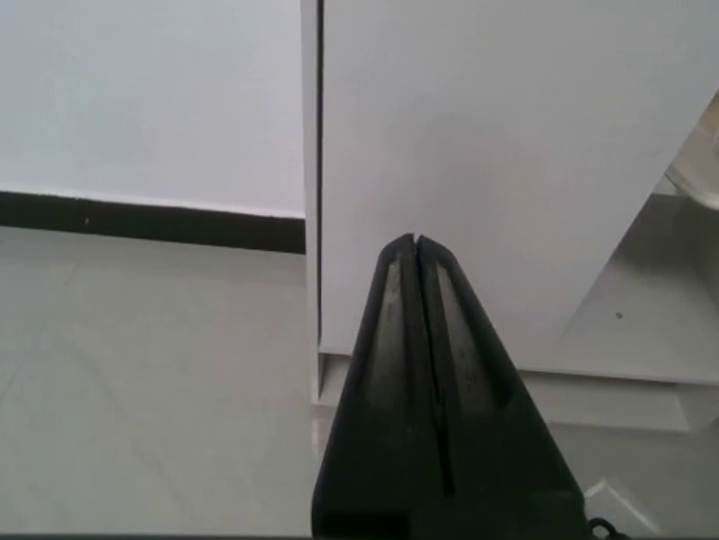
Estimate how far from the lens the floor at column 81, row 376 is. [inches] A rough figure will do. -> I'd say 22 inches.
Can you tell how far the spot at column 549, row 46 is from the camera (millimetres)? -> Around 252 millimetres.
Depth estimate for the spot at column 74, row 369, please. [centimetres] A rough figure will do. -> It's 57 centimetres away.
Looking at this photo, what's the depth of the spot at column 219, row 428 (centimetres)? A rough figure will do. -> Roughly 54 centimetres.
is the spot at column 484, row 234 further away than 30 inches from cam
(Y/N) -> N.
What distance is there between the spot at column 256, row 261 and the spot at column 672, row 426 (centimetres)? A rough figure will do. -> approx 55 centimetres
